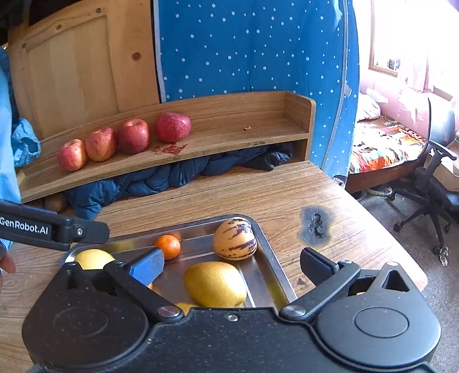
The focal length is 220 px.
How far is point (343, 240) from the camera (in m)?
0.27
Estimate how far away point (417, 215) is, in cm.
109.8
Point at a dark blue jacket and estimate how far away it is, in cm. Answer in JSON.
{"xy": [172, 175], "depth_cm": 38.3}
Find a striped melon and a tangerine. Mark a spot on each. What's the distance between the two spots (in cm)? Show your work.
Striped melon: pixel (235, 239), depth ≈ 23.8 cm
Tangerine: pixel (167, 246), depth ≈ 25.2 cm
Offset across the image ≈ 8.4 cm
Depth offset = 25.2 - 23.8 = 1.4 cm
Straight-line distance = √(offset across the image² + depth offset²) = √(8.4² + 1.4²) = 8.5 cm
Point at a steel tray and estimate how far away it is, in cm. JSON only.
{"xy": [262, 244], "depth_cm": 26.6}
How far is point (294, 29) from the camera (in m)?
0.36
